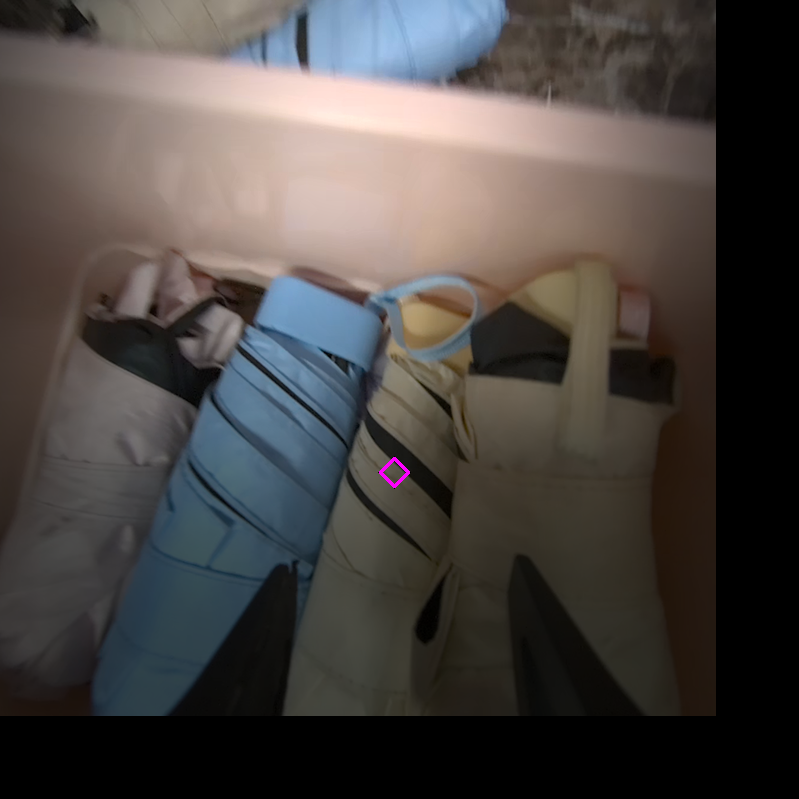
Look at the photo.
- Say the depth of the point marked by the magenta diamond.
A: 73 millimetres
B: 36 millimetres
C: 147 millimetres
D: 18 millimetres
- C: 147 millimetres
